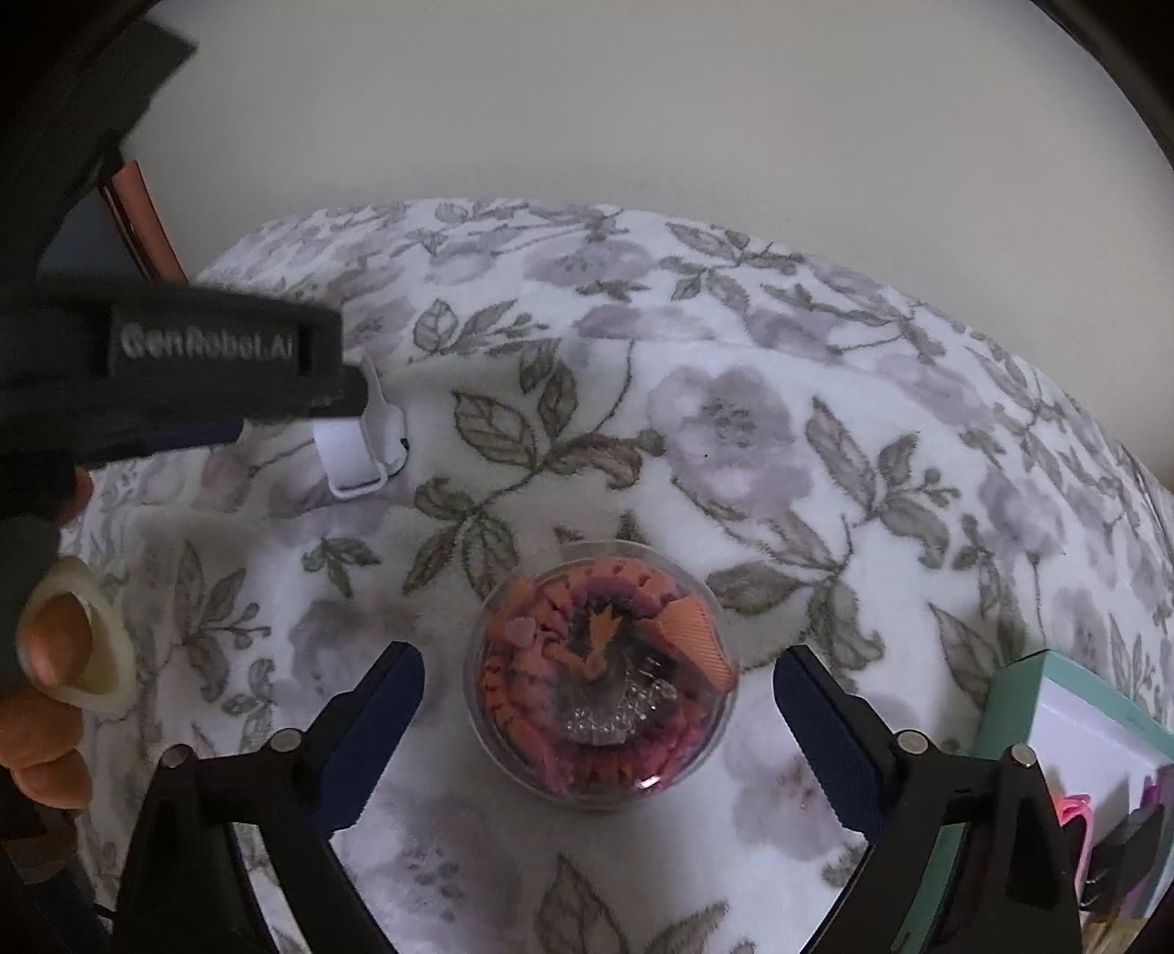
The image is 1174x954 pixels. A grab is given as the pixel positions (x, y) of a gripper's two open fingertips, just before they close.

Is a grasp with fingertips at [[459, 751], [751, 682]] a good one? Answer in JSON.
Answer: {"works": true}

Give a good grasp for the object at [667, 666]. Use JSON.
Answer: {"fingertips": [[448, 724], [742, 627]]}

